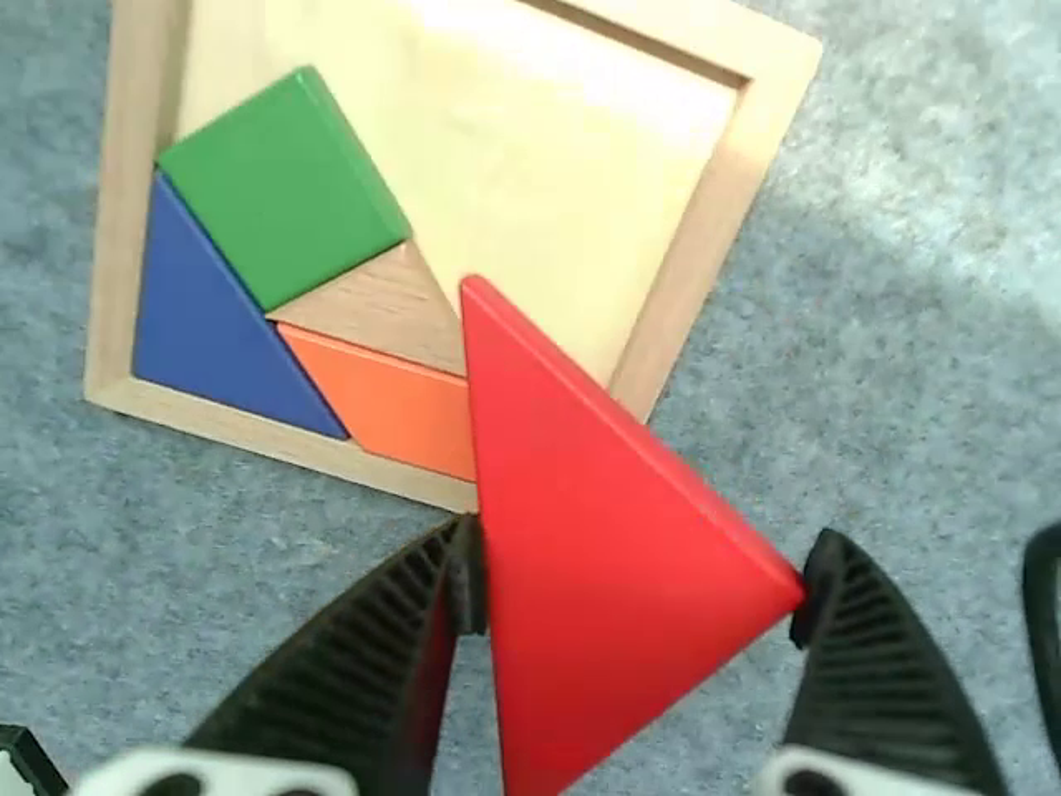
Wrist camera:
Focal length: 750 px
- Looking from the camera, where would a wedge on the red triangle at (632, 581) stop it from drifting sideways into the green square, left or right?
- left
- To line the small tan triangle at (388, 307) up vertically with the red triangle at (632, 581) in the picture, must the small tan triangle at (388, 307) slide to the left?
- no
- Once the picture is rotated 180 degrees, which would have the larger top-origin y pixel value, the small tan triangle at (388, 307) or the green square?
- the green square
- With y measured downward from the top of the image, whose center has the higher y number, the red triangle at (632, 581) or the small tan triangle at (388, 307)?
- the red triangle
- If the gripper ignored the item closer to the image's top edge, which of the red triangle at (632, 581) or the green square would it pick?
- the red triangle
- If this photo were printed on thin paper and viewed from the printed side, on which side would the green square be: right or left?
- left
